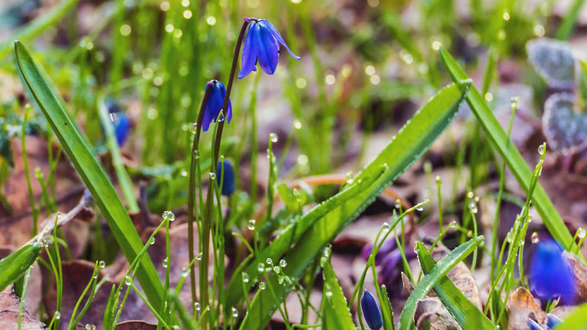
Depth to the flower bell at 551,274, please. (Unit: mm) Answer in JSON. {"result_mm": 202}
How far is the flower bell at 551,274 to point 484,203, in mm? Answer in JSON. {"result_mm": 61}
Point 322,233 nearer to the lens than point 484,203? Answer in JSON. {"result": true}
How much distance separates the camera from point 537,51, in mm? Answer in JSON. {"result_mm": 268}
camera to point 558,138 distance pls
(Unit: mm) Answer in JSON. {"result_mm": 252}
Now find how far point 558,138 is from point 322,233. (Unit: mm) Answer in JSON. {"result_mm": 82}
